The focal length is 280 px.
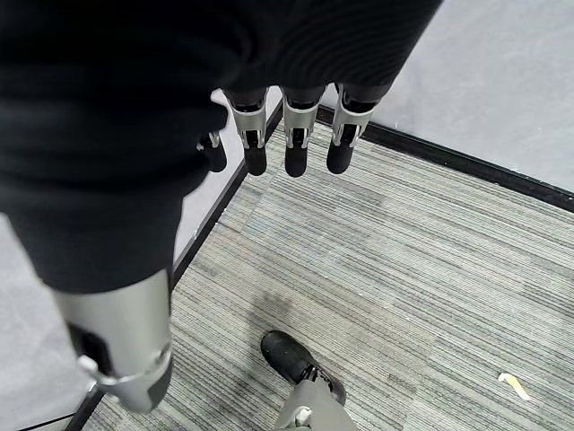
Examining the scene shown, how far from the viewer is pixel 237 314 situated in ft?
2.078

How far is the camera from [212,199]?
0.652m

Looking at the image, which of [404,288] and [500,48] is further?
[404,288]

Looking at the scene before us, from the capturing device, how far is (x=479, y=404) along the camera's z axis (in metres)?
0.521

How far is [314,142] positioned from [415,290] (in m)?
0.459

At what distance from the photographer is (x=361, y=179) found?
726 mm

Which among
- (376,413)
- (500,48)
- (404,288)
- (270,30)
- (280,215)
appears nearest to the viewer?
(270,30)

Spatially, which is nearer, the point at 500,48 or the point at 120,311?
the point at 120,311

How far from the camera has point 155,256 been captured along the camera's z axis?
0.213 ft

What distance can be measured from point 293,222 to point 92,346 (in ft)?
2.131

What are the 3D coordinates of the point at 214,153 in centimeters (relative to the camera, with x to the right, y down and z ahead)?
(-3.6, -4.7, 17.2)

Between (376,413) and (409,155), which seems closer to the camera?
(376,413)

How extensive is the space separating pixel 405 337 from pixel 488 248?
27.4 cm

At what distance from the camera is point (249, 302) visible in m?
0.641

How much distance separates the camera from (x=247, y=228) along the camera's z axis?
2.337 feet

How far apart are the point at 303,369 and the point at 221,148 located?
0.459 m

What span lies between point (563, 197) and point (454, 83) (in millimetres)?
357

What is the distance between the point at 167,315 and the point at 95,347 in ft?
0.062

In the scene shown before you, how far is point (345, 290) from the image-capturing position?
24.66 inches

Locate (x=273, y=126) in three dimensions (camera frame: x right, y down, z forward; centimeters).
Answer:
(0.3, -28.8, 78.4)

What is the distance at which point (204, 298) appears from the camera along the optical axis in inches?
25.80

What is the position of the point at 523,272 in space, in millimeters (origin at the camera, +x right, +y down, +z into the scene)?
(530, 91, 594)

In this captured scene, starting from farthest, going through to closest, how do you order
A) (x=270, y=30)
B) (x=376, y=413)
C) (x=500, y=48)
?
1. (x=376, y=413)
2. (x=500, y=48)
3. (x=270, y=30)
